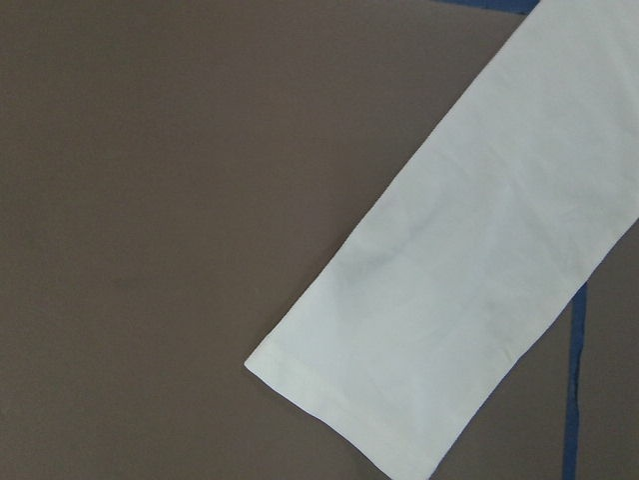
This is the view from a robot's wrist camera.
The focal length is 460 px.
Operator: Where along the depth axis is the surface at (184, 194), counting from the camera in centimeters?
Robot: 22.2 cm
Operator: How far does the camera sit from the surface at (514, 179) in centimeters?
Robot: 26.0 cm
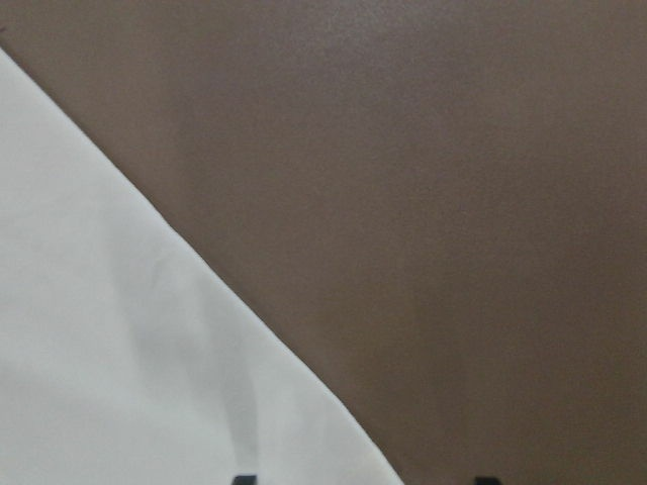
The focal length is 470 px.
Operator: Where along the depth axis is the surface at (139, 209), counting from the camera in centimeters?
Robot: 17.6 cm
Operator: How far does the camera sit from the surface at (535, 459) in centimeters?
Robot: 15.5 cm
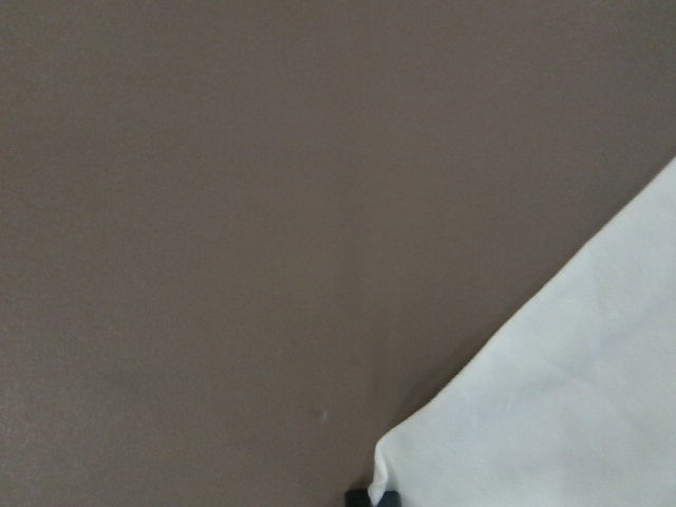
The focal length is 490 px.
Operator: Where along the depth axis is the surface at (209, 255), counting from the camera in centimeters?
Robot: 14.7 cm
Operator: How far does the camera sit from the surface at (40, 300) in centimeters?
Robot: 14.6 cm
